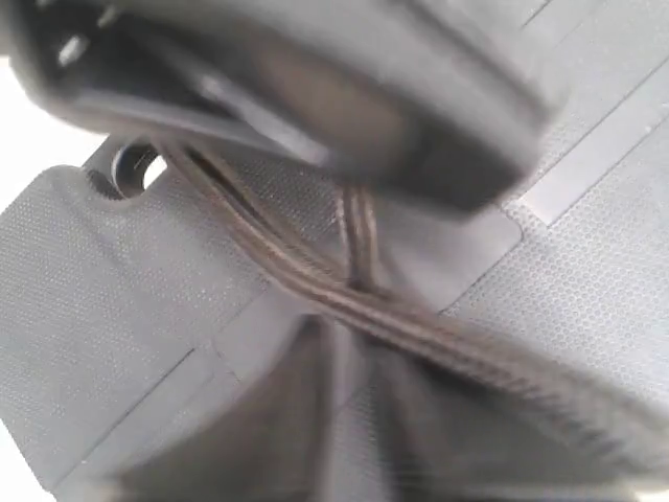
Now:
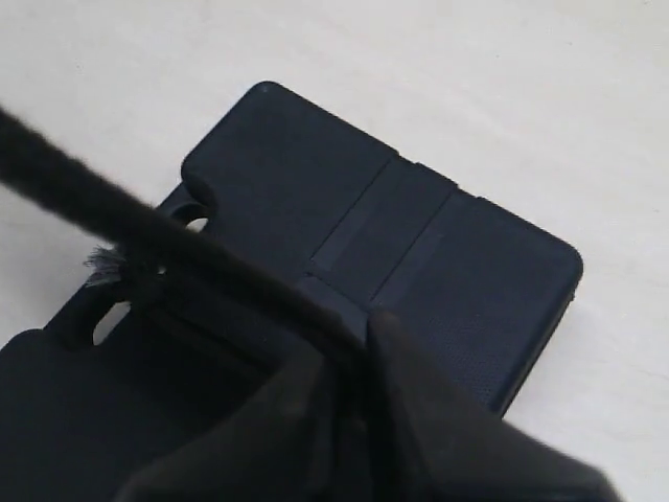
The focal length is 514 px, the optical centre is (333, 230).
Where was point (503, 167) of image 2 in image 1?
out of view
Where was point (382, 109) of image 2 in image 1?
out of view
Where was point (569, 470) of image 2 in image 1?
on the gripper
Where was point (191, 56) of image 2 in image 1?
out of view
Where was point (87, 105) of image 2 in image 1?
out of view
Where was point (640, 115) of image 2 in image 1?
out of view
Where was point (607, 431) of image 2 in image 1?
out of view
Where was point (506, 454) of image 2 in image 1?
on the gripper
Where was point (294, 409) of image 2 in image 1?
on the gripper
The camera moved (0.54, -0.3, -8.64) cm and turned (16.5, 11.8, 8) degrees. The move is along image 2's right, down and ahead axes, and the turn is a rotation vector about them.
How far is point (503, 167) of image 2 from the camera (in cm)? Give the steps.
Same point in image 1: out of view, so can't triangulate
Depth: about 34.4 cm
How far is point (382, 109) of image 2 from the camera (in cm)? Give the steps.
Same point in image 1: out of view, so can't triangulate
Depth: about 37.4 cm
